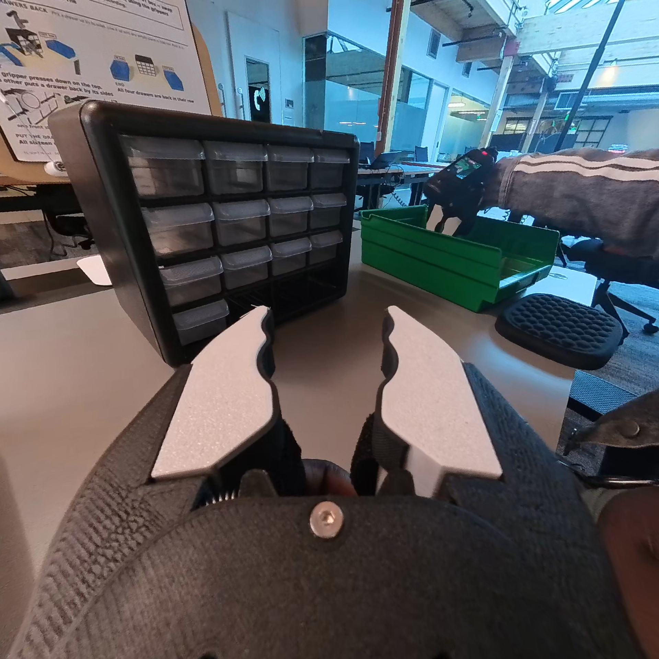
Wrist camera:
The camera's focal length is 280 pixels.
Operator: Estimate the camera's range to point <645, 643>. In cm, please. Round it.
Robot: 15
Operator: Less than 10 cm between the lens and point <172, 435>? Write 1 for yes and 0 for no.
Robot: 1
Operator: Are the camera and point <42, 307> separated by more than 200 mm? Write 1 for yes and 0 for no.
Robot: 1
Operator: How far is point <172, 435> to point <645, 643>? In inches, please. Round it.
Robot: 11
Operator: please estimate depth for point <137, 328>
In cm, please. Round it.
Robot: 35
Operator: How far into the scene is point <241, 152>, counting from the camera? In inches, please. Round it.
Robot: 9
